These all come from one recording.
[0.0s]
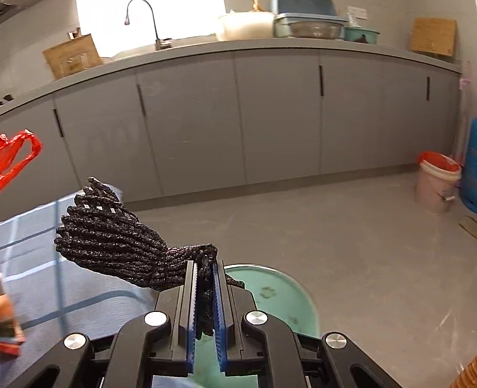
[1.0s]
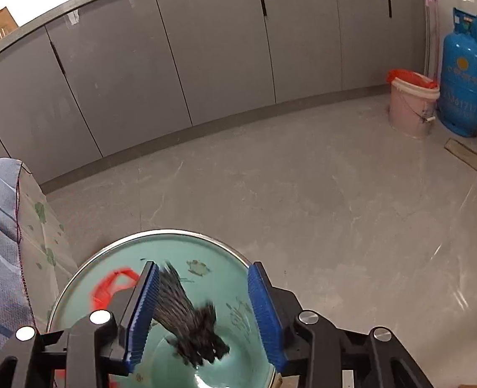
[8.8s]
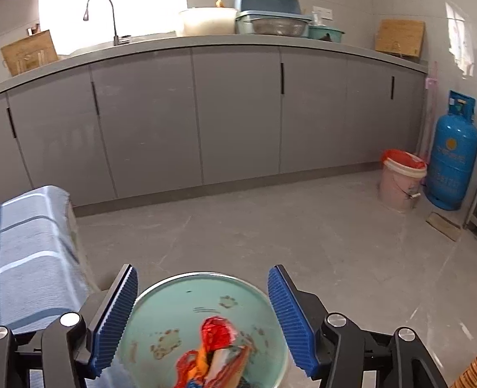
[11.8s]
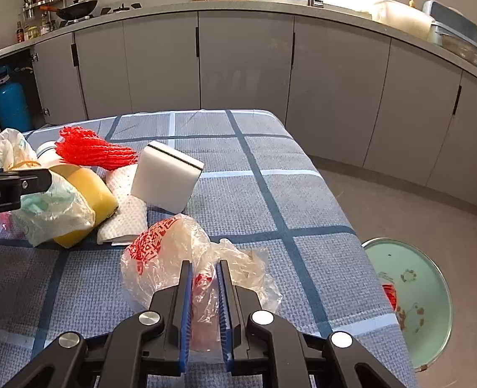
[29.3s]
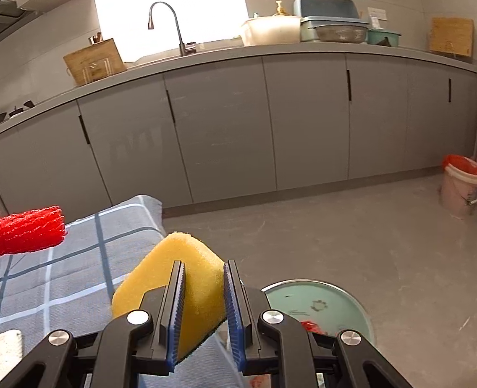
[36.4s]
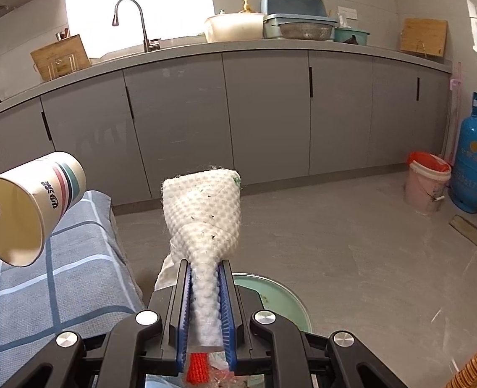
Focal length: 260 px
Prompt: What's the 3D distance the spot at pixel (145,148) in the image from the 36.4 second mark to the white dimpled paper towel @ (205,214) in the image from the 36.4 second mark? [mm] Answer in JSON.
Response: {"result_mm": 1092}

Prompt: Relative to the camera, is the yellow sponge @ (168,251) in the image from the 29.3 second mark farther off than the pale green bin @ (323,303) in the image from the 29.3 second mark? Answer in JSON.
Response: {"result": false}

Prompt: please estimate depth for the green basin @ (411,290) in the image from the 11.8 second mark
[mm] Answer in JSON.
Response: {"result_mm": 376}

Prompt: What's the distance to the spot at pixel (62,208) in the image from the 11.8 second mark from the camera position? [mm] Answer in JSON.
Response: {"result_mm": 166}

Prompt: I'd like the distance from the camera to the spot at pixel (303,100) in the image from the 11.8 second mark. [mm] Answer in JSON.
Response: {"result_mm": 1100}

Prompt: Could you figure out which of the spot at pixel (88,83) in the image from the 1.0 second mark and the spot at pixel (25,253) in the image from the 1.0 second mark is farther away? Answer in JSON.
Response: {"result": "spot at pixel (88,83) in the image from the 1.0 second mark"}

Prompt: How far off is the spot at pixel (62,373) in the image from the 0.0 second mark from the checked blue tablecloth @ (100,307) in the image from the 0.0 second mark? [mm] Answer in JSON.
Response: {"result_mm": 231}

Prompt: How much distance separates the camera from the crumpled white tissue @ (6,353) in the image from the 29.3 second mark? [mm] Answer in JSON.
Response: {"result_mm": 168}

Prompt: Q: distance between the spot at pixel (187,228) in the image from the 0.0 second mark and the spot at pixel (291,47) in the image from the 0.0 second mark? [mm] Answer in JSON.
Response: {"result_mm": 957}

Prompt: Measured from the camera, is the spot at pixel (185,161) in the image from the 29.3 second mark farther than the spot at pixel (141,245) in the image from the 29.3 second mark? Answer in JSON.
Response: {"result": true}

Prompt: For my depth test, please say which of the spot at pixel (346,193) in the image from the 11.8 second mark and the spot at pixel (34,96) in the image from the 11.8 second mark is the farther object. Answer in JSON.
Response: {"result": "spot at pixel (34,96) in the image from the 11.8 second mark"}

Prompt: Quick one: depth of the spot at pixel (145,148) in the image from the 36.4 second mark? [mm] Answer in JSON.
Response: {"result_mm": 1123}

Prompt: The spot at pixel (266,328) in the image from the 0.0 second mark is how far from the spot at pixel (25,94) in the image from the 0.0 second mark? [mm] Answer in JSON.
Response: {"result_mm": 1398}

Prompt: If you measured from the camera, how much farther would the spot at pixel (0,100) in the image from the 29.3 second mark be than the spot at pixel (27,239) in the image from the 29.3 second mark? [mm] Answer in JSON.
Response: {"result_mm": 1163}

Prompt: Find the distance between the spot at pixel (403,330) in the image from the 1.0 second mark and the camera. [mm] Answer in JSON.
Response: {"result_mm": 464}

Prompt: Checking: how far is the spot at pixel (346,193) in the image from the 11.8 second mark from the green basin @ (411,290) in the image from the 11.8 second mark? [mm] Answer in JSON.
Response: {"result_mm": 823}

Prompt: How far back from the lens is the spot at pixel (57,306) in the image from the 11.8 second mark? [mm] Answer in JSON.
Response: {"result_mm": 155}

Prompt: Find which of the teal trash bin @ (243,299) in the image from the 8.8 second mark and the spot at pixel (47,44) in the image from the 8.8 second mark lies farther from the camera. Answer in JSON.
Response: {"result": "spot at pixel (47,44) in the image from the 8.8 second mark"}

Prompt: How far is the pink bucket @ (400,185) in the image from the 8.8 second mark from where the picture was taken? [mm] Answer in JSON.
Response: {"result_mm": 1119}

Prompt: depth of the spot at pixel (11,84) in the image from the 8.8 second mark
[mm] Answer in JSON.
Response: {"result_mm": 718}

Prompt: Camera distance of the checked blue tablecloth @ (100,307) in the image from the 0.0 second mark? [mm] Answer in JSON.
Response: {"result_mm": 231}

